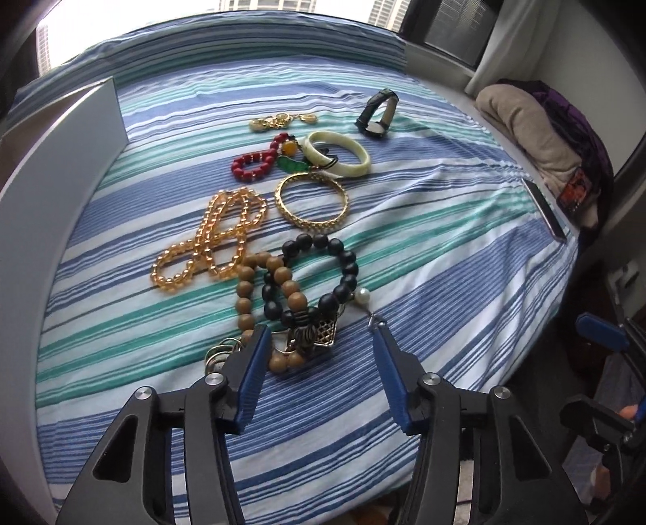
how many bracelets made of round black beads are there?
there's one bracelet made of round black beads.
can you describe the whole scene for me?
beaded bracelets, bangles and other small jewelry sit on a blue, green and white striped cloth near a window. a phone-like dark slab lies at the right edge, with some bunched-up fabric beyond it and a pale panel on the left. black gripper jaws with blue pads come in from the bottom.
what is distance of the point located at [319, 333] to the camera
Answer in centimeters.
14.8 centimeters
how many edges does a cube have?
a cube has 12 edges.
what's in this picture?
a bunch of bracelets and other jewelry is laid out on a striped cloth, with black and blue gripper jaws reaching in from the bottom.
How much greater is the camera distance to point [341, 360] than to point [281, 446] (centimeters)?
3.5 centimeters
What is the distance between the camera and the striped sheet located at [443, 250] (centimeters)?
22.2 centimeters
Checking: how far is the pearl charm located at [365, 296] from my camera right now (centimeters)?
17.3 centimeters
